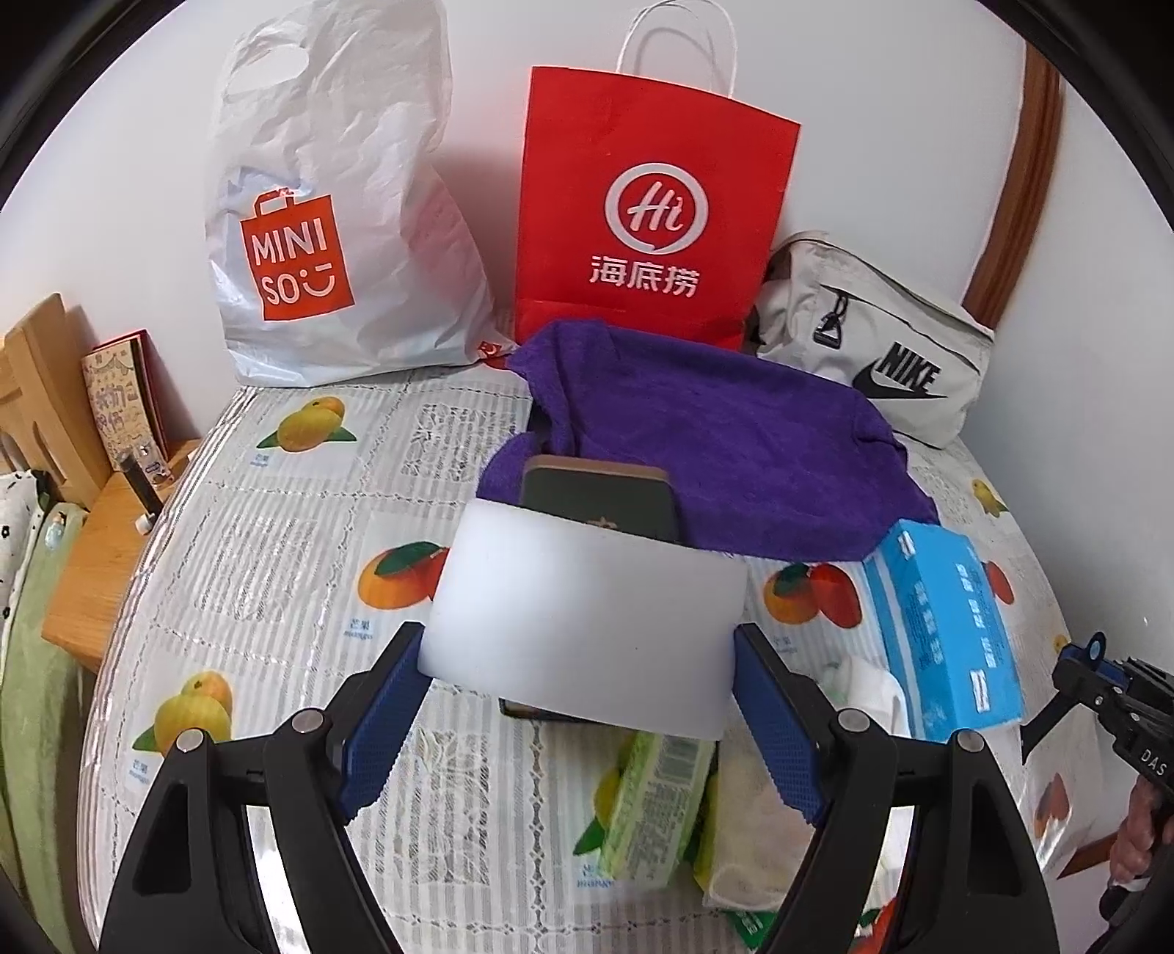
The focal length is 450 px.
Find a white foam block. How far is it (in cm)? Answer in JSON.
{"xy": [556, 614], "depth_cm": 10.6}
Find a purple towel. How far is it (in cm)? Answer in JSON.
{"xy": [780, 461], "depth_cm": 35.2}
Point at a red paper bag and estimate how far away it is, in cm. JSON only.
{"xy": [654, 187], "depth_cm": 29.6}
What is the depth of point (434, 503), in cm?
28.1
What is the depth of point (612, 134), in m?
0.262
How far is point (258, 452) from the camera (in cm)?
28.7
